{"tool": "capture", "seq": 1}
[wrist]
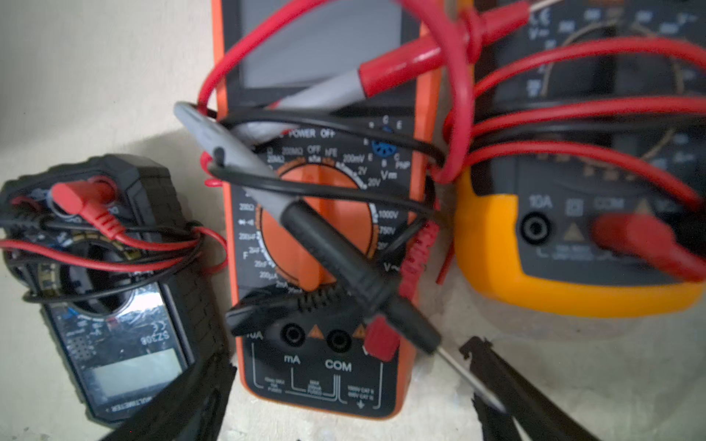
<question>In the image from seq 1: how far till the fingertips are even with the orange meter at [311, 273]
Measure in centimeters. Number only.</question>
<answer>0.8</answer>
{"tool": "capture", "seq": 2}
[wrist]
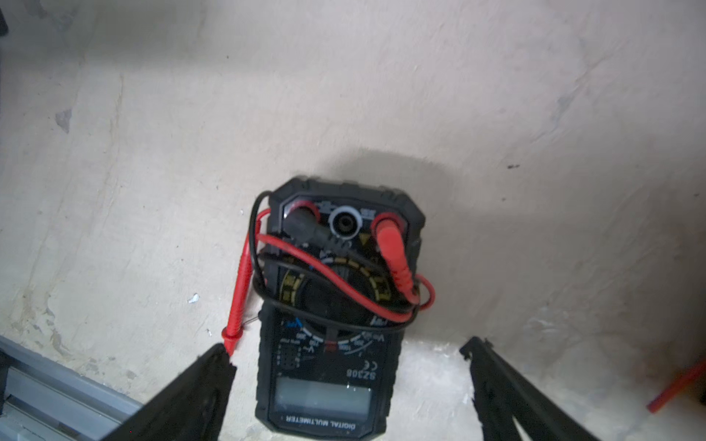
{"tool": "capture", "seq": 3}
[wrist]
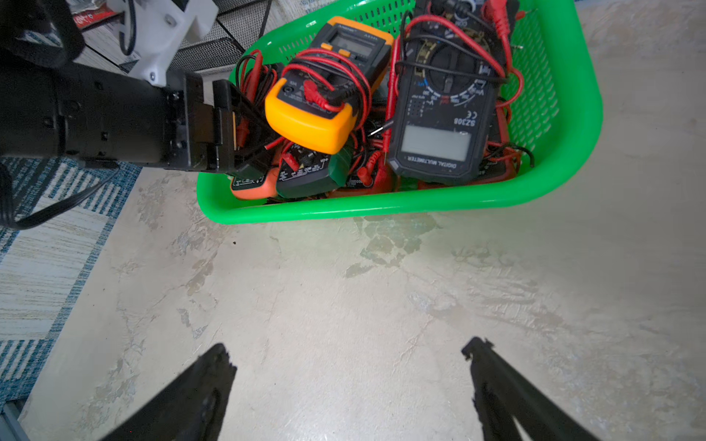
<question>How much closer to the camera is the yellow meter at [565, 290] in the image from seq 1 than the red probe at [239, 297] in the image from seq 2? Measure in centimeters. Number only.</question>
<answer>7.5</answer>
